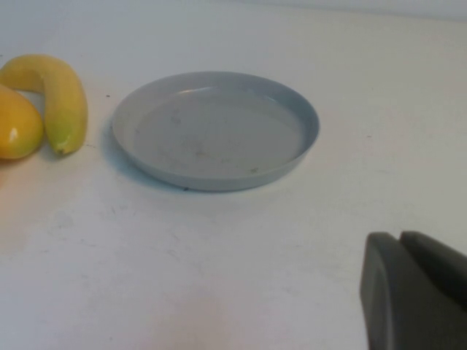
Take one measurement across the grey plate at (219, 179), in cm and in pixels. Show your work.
Real span ≈ 18.8 cm
Edges: (112, 131), (318, 131)
Apparent span = 318 - 112 = 206 px
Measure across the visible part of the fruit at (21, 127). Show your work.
Real span ≈ 5.5 cm
Edges: (21, 95), (21, 157)
Apparent span = 157 - 95 = 62 px
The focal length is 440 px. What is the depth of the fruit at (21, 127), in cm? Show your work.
Distance from the camera = focal length · real span / apparent span = 440 · 5.5 / 62 = 39.0 cm
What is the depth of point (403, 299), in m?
0.084
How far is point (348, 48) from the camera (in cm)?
61.2
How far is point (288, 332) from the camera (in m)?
0.265
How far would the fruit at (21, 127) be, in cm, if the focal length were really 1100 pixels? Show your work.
Distance from the camera = focal length · real span / apparent span = 1100 · 5.5 / 62 = 97.6 cm
